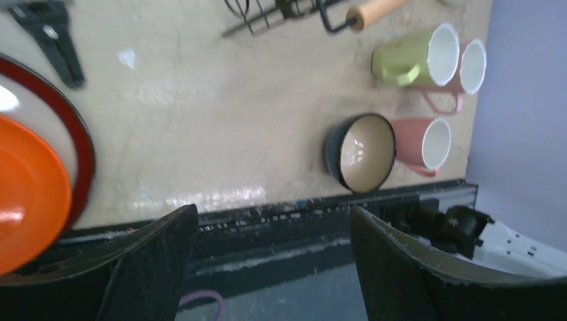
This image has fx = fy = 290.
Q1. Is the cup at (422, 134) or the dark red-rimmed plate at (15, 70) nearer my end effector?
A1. dark red-rimmed plate

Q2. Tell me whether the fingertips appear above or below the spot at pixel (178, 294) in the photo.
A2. above

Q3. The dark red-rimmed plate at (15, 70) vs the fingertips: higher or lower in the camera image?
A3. higher

